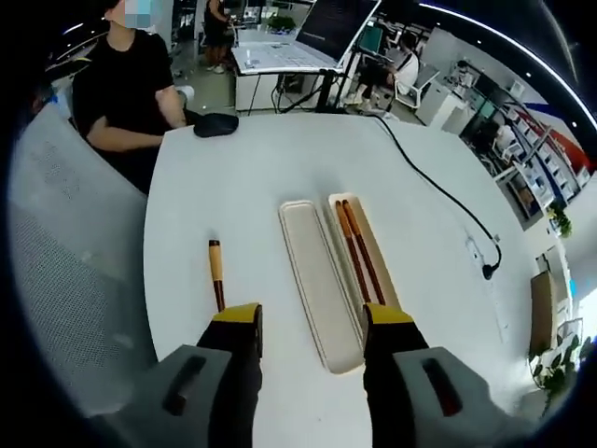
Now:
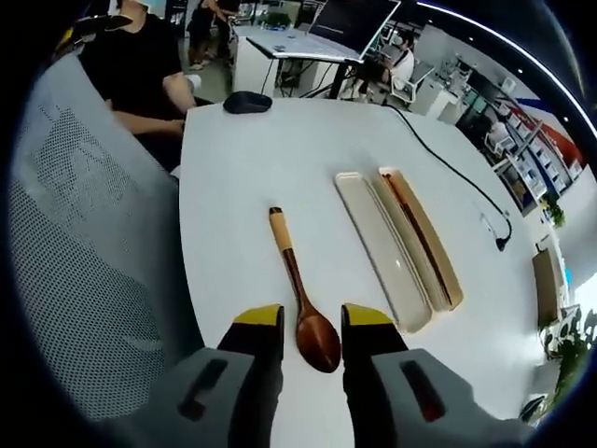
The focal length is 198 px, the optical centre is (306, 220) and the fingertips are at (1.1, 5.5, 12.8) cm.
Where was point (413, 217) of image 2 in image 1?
[365, 248]
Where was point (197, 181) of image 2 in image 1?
[158, 208]
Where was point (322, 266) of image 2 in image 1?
[248, 297]
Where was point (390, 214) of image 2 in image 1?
[335, 245]
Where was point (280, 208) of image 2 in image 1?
[218, 241]
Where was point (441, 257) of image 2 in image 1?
[387, 294]
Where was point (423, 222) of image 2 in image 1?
[374, 254]
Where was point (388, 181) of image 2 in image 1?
[342, 209]
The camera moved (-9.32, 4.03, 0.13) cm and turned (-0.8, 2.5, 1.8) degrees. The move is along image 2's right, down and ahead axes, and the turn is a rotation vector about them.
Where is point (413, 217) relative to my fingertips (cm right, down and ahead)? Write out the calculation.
Same point in image 1: (365, 248)
Lens distortion: too large to triangulate
Depth by eye ≈ 26.7 cm
Right of the camera ≈ 16.2 cm
Down from the camera ≈ -0.5 cm
From the fingertips = (right, down, depth) - fingertips = (16.2, -0.5, 26.7) - (1.1, 5.5, 12.8) = (15.1, -6.0, 13.9) cm
Is that point where the fingertips would close? no
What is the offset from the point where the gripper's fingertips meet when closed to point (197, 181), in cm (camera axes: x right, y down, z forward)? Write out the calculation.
Same point in image 1: (158, 208)
Lens distortion: too large to triangulate
Depth by eye ≈ 23.9 cm
Right of the camera ≈ -15.0 cm
Down from the camera ≈ -5.3 cm
From the fingertips = (right, down, depth) - fingertips = (-15.0, -5.3, 23.9) - (1.1, 5.5, 12.8) = (-16.1, -10.8, 11.1) cm
Is that point where the fingertips would close? no
